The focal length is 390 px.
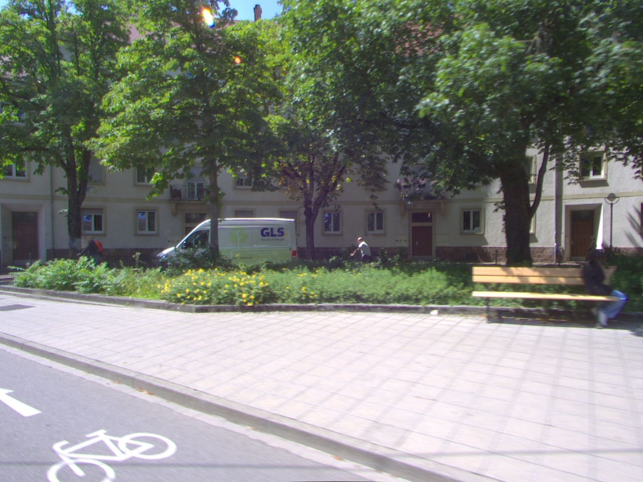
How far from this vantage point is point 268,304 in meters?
7.84

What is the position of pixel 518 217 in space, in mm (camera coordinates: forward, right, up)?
(11321, 5748, 663)

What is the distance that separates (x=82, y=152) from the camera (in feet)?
72.9

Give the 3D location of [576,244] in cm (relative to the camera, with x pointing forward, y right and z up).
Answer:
(2378, 1575, -20)

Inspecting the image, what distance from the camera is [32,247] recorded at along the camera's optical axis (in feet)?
79.8

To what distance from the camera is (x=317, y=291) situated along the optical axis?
310 inches

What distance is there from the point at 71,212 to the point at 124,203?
431cm

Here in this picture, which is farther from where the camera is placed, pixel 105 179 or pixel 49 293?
pixel 105 179

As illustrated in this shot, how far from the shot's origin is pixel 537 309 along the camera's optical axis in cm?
658

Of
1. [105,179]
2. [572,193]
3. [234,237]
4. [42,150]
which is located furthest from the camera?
[105,179]

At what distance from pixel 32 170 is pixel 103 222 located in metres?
4.55

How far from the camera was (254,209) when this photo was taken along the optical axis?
2724 cm

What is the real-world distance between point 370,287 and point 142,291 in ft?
20.0

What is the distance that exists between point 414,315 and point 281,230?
10.1 m

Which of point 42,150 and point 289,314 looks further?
point 42,150

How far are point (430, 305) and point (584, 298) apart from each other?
97.0 inches

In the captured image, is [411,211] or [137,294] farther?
[411,211]

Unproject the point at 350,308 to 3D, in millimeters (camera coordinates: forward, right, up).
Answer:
(7408, 552, -1220)

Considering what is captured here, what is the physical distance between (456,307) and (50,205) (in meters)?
25.4

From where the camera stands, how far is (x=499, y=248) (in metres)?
24.9

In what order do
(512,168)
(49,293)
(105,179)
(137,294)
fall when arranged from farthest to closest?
(105,179), (49,293), (512,168), (137,294)

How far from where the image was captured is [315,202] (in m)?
23.4

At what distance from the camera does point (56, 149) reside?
18279 millimetres
